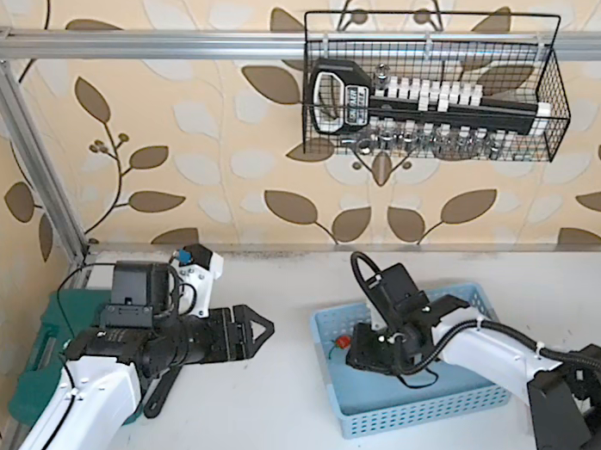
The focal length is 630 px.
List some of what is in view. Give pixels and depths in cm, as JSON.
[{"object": "black white tool set", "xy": [345, 99], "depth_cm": 86.0}]
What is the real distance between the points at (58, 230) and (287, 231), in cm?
43.9
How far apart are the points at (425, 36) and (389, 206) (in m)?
0.35
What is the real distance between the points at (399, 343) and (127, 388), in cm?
34.8
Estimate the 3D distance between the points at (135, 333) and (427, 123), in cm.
50.0
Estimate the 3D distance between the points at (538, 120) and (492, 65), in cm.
16.5
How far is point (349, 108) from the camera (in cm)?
87.6
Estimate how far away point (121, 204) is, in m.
1.20
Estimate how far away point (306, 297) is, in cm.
125.0
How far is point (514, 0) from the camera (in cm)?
90.9
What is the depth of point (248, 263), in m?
1.23
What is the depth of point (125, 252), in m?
1.24
